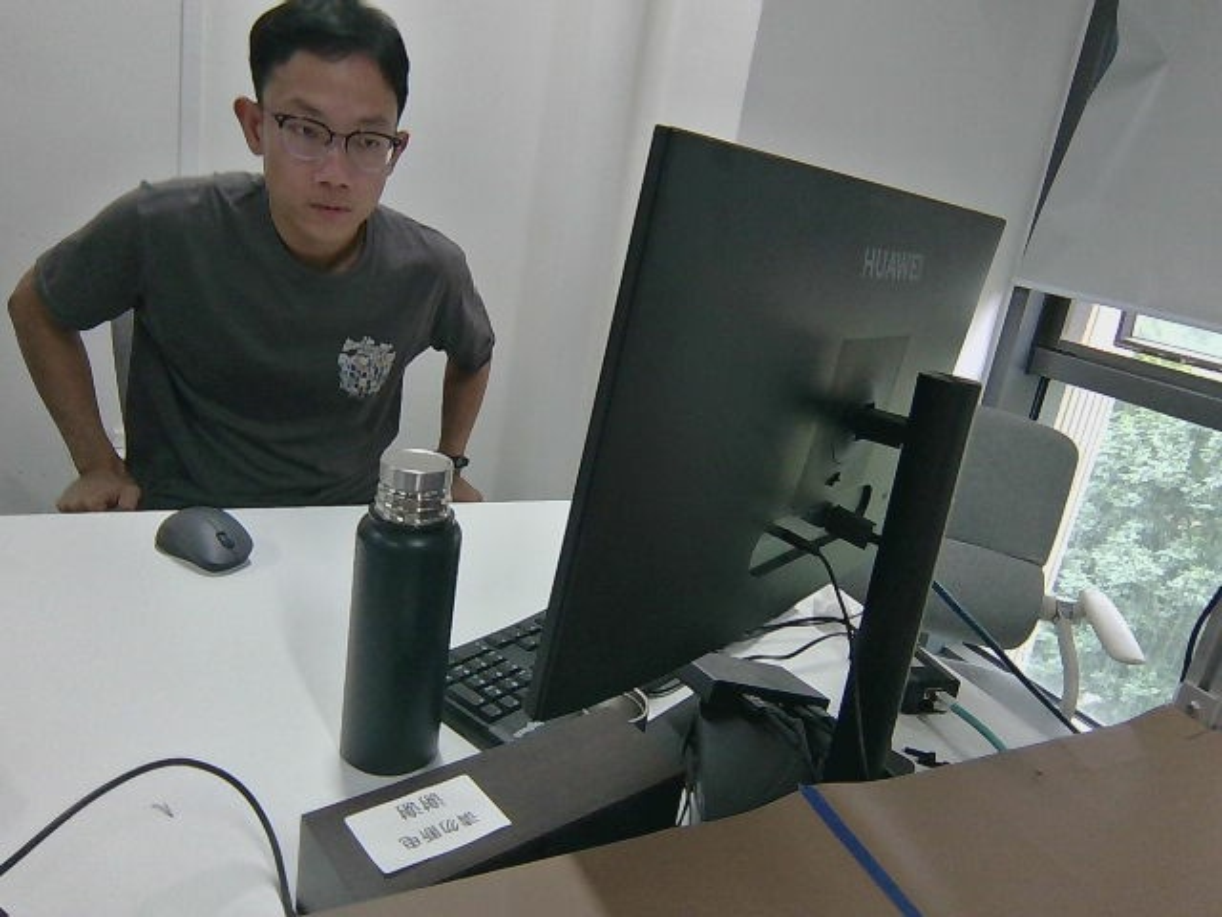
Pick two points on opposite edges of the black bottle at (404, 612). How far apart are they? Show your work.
Physical size ≈ 6.5 cm
Opposite edges: (352, 608), (451, 616)
Size in pixels = √((451 - 352)² + (616 - 608)²) = 99 px
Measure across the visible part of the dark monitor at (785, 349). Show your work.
Physical size ≈ 31.1 cm
Opposite edges: (711, 648), (830, 173)
Size in pixels = √((830 - 711)² + (648 - 173)²) = 490 px
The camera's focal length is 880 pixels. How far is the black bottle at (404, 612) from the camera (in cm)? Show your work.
Distance from the camera = focal length · physical size / size in pixels = 880 · 6.5 / 99 = 57.8 cm
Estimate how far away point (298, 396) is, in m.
1.11
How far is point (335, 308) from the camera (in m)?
1.07
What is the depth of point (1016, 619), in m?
1.55
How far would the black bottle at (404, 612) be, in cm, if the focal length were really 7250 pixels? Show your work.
Distance from the camera = focal length · physical size / size in pixels = 7250 · 6.5 / 99 = 476.0 cm
